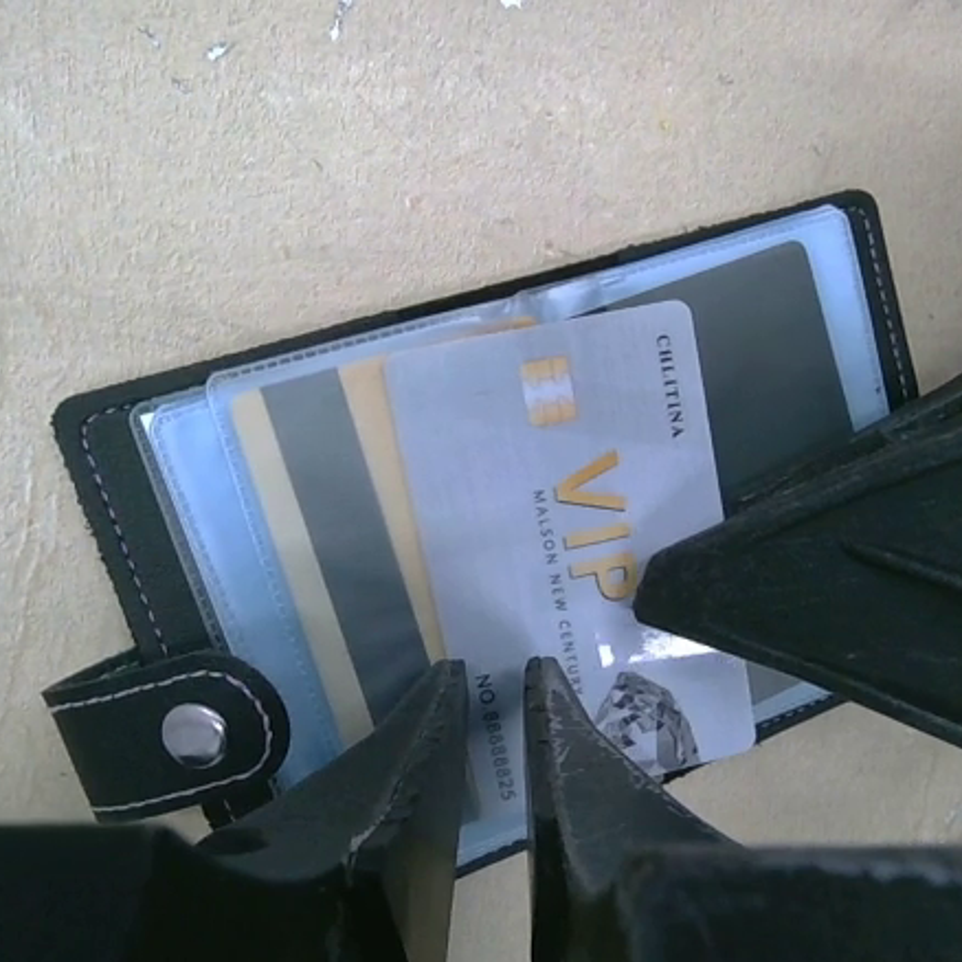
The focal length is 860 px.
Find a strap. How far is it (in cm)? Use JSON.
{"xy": [172, 734], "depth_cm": 11.7}
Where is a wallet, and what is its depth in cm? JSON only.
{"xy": [787, 291], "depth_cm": 16.5}
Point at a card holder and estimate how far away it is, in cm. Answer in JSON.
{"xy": [176, 668], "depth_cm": 11.5}
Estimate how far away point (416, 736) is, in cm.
10.4
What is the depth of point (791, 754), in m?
0.187
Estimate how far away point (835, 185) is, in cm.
17.8
